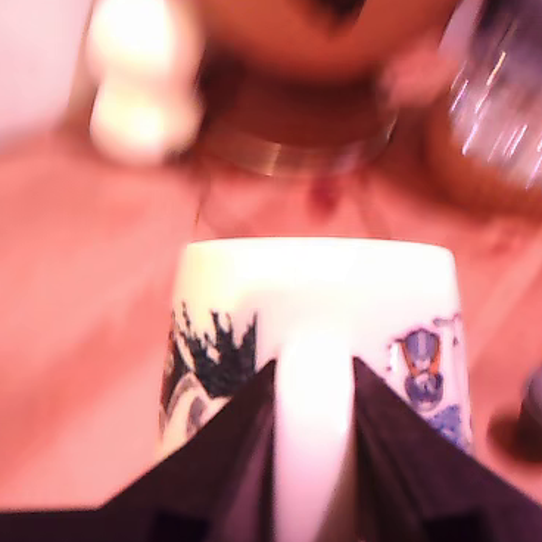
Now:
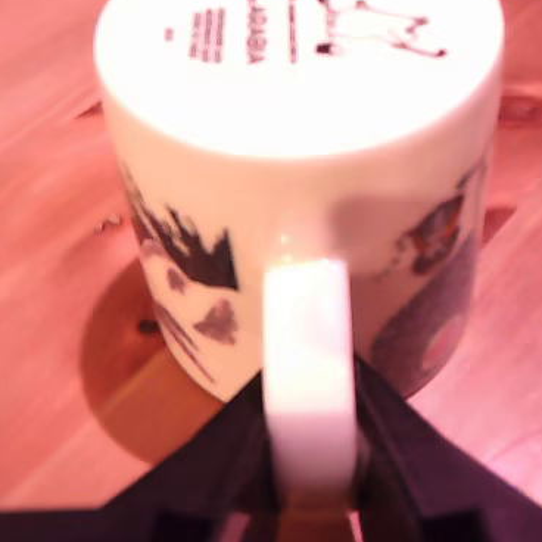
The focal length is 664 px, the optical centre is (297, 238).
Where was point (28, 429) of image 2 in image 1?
out of view
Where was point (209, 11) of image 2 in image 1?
out of view
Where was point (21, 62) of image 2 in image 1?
hidden
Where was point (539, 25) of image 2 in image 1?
hidden
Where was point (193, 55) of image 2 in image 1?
out of view
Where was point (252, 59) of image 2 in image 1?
out of view
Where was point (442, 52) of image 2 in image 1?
out of view
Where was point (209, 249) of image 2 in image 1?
moved
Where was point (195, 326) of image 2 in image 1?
out of view
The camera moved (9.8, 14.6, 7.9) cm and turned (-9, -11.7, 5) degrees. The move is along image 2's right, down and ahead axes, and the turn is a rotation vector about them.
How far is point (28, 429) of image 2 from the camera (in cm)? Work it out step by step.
In image 1: out of view, so can't triangulate
Estimated depth ≈ 15.3 cm
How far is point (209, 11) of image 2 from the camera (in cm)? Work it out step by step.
In image 1: out of view, so can't triangulate
Estimated depth ≈ 11.0 cm
